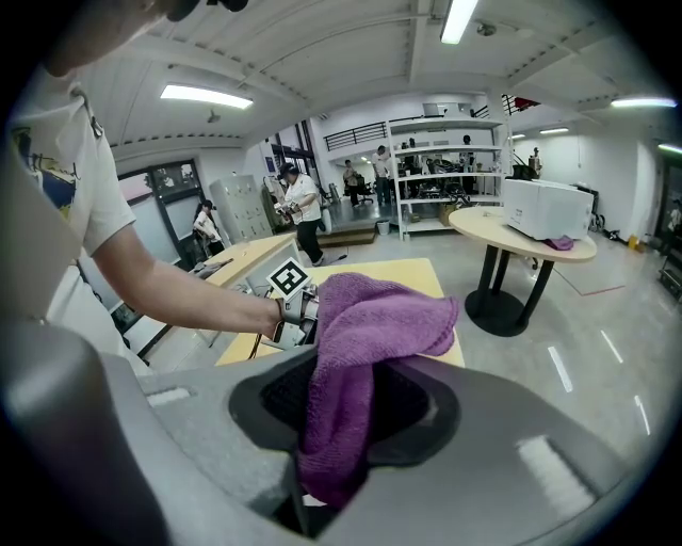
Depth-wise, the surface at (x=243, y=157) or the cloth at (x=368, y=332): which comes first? cloth at (x=368, y=332)
